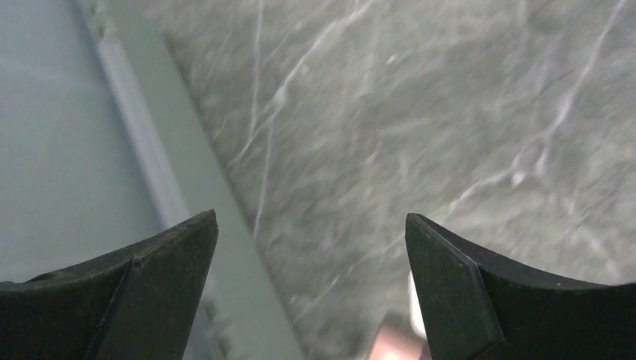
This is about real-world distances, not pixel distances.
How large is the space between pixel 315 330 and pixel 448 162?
0.573ft

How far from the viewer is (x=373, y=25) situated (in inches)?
10.90

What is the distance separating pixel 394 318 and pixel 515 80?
0.20 metres

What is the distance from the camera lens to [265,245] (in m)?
0.29

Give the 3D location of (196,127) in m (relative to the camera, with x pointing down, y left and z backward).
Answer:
(-0.049, 0.122, -0.313)

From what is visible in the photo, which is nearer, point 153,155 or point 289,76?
point 153,155

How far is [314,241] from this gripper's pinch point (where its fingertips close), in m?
0.13

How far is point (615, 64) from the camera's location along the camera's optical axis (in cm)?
21.8

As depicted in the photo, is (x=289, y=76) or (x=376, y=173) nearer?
(x=376, y=173)

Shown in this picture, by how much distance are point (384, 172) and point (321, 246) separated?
82 millimetres

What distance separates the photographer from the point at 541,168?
22.8 centimetres

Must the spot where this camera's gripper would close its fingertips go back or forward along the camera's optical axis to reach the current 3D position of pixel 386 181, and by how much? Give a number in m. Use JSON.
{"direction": "forward", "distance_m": 0.113}

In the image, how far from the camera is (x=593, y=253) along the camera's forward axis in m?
0.21

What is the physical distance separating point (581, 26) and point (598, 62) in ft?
0.09

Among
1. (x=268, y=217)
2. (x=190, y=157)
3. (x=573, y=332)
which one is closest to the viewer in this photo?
(x=573, y=332)

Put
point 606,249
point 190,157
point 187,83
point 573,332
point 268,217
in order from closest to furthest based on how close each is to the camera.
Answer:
point 573,332 → point 606,249 → point 190,157 → point 268,217 → point 187,83

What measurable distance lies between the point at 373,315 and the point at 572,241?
15.0 cm

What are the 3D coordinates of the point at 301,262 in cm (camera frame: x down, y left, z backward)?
(7.3, 2.0, -28.0)

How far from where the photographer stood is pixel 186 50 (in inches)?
13.46

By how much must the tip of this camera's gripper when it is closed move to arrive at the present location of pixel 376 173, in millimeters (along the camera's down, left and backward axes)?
(-23, -48, -117)

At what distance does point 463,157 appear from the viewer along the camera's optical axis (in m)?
0.24

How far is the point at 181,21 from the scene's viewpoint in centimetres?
34.7

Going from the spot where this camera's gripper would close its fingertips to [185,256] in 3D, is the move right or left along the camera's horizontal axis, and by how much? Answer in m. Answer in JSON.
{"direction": "left", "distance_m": 0.044}

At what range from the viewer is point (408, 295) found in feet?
0.82

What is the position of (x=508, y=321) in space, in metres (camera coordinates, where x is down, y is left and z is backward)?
(0.029, -0.038, -0.066)

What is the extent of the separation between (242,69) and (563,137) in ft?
0.90

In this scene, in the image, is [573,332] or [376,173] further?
[376,173]
